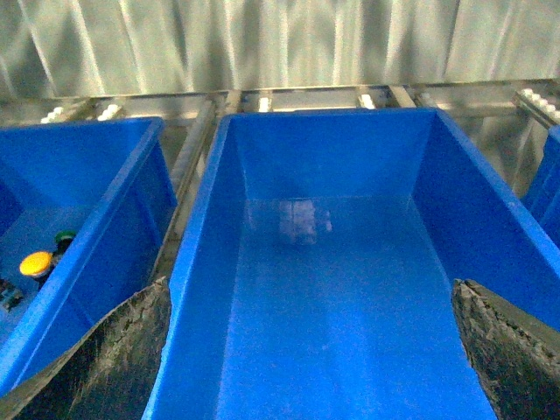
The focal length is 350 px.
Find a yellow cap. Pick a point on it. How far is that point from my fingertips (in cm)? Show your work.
Where the fingertips would meet: at (307, 292), depth ≈ 10.0 cm
Yellow cap: at (33, 266), depth ≈ 48.2 cm
Forward = object depth - fingertip depth = 48.2 - 10.0 = 38.2 cm
Right of the fingertips ≈ -35.3 cm
Down from the fingertips ≈ 5.0 cm
Total distance = √(forward² + right² + down²) = √(38.2² + (-35.3)² + 5.0²) = 52.3 cm
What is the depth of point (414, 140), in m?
0.593
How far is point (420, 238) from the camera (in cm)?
57.9
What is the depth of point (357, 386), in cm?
39.0
